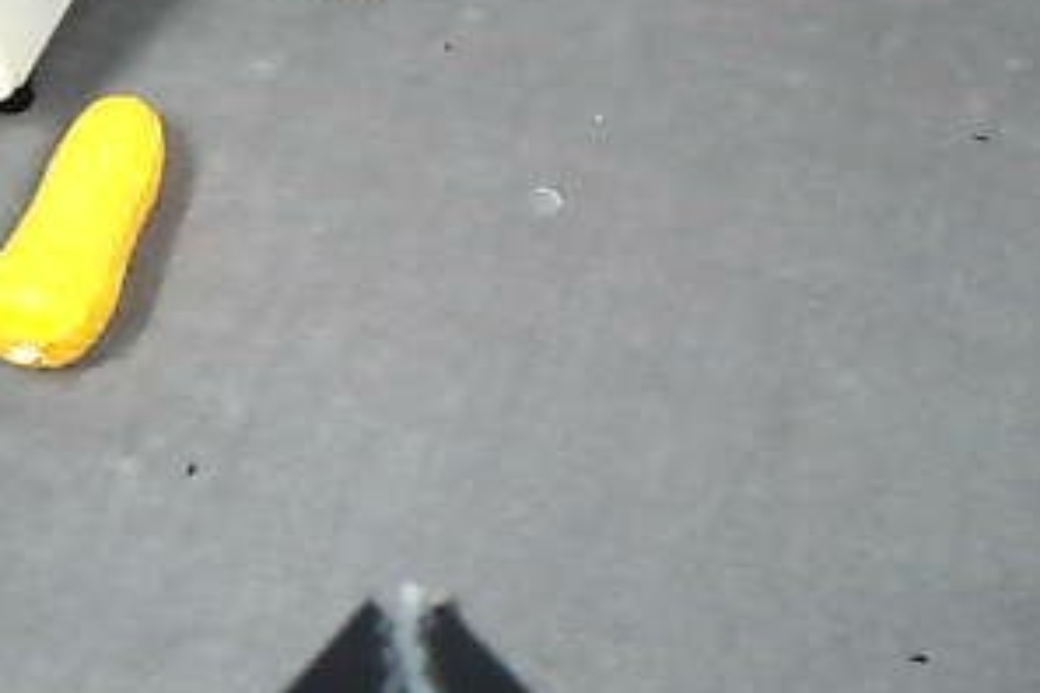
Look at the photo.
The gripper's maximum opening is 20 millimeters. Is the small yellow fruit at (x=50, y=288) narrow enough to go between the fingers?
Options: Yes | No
No

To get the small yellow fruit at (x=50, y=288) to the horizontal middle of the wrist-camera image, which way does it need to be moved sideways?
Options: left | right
right

